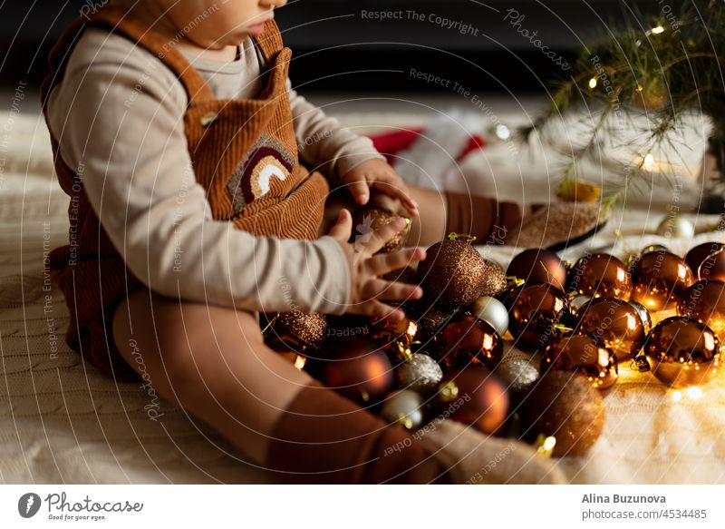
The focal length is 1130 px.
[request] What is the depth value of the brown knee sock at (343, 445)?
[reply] ~30 inches
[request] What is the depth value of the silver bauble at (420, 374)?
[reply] ~33 inches
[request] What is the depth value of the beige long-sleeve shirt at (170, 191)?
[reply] ~32 inches
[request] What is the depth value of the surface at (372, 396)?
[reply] ~32 inches
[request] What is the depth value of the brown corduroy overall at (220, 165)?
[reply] ~33 inches
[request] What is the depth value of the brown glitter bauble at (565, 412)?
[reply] ~32 inches
